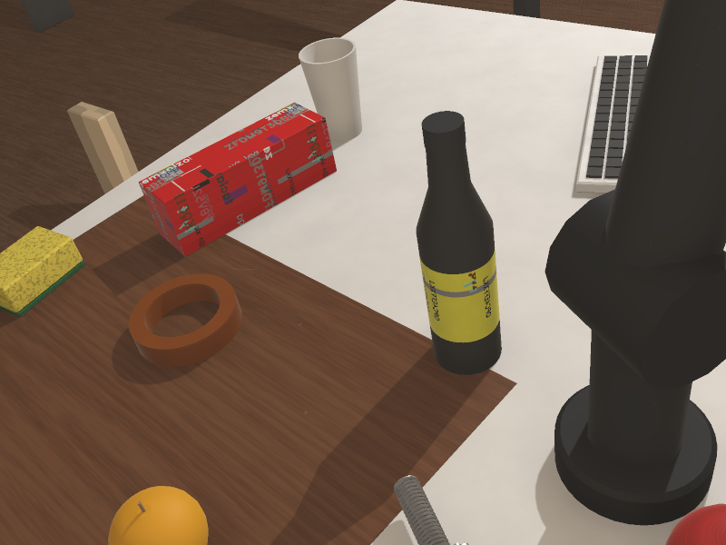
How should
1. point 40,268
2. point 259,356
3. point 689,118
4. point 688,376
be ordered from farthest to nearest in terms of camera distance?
point 40,268
point 259,356
point 688,376
point 689,118

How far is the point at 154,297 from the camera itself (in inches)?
30.73

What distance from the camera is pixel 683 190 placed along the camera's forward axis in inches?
15.52

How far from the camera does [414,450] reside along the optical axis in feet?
2.020

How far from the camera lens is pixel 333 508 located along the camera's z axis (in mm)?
588

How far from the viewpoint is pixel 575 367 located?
65.4 cm

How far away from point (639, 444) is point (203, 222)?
0.529 metres

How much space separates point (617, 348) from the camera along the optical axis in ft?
1.462

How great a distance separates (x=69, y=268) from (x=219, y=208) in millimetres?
181

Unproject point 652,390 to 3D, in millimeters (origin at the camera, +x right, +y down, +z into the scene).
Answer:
(179, 73, 478)

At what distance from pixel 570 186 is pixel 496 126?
16.1 cm

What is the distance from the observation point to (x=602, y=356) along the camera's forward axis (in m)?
0.484

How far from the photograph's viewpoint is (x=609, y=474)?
53.2 cm

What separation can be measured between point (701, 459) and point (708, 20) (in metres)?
0.310

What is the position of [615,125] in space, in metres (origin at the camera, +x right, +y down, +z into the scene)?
(0.293, -0.170, 0.897)

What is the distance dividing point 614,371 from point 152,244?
22.99 inches

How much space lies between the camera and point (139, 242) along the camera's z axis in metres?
0.904

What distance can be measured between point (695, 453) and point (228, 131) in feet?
2.484

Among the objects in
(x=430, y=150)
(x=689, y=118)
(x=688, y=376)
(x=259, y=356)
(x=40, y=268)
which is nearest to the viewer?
(x=689, y=118)

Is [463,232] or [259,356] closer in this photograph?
[463,232]

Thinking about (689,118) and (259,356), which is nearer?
(689,118)

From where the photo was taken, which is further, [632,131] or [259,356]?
[259,356]

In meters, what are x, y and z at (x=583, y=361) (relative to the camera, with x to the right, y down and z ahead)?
(0.188, 0.076, 0.658)
